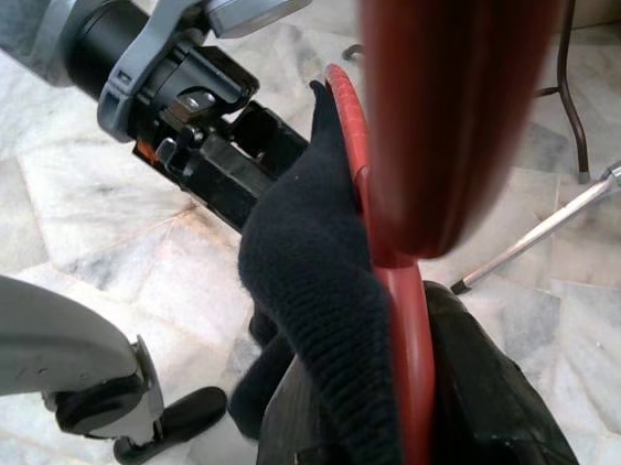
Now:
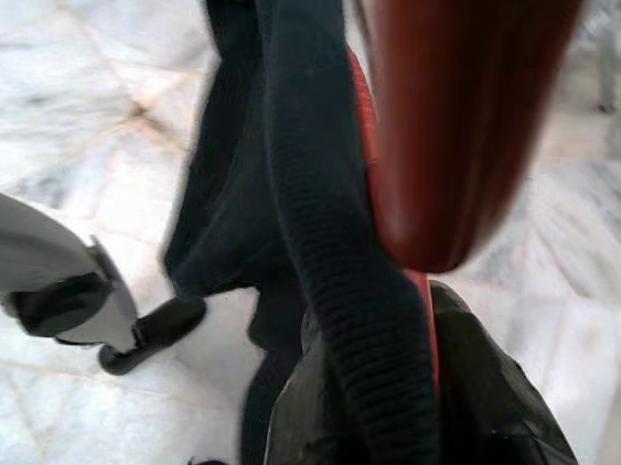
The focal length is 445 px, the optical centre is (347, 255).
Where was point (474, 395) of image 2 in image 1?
on the gripper
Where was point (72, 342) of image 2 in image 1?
[98, 436]
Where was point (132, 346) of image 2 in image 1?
[150, 439]
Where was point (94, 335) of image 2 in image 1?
[119, 430]
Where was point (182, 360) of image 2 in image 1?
[195, 459]
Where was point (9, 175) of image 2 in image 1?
[66, 255]
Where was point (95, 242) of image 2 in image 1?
[138, 340]
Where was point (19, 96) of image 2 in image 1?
[89, 185]
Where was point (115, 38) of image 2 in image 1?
hidden
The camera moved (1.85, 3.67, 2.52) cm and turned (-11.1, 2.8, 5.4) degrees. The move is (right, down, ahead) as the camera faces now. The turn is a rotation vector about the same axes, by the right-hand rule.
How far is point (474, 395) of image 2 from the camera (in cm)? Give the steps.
Same point in image 1: it moves with the camera, so can't triangulate
Estimated depth ≈ 6.0 cm
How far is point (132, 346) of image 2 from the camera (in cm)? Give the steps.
Same point in image 1: (150, 439)
Lens distortion: small
Corrected for the turn = (150, 439) rotated by (11.1, -2.8, -5.4) degrees = (150, 365)
Disparity in y = 365 − 346 = 19 px
Pixels from centre = 365 − 255 = 110 px
Depth = (focal length × move down − pixels from centre × move ahead) / disparity = (445 × 3.67 − 110 × 2.52) / 19 = (1633.15 − 277.2) / 19 = 1355.95 / 19 = 71.4 cm
